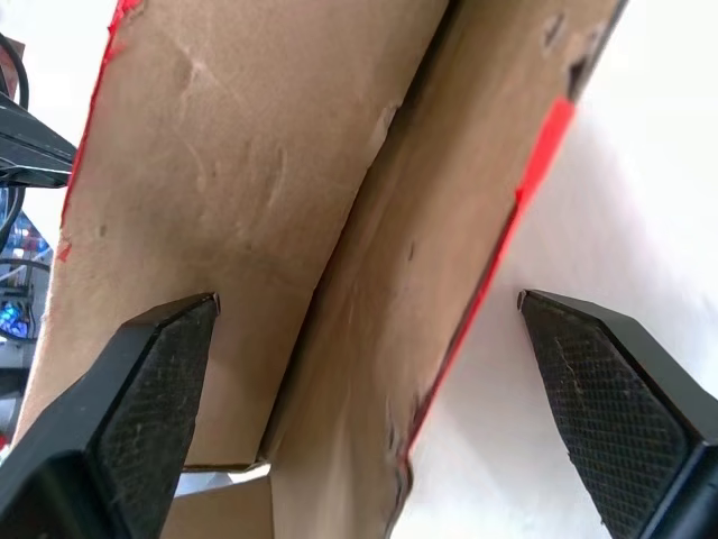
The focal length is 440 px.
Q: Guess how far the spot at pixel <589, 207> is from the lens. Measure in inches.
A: approx. 3.9 in
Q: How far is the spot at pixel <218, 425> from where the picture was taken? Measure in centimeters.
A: approx. 11.4 cm
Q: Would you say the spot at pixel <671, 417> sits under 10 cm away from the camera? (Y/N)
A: Y
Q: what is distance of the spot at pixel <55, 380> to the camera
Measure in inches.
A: approx. 3.4 in
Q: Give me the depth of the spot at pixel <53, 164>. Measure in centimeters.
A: approx. 13.3 cm
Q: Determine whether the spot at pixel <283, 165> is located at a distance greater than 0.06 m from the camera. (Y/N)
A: Y
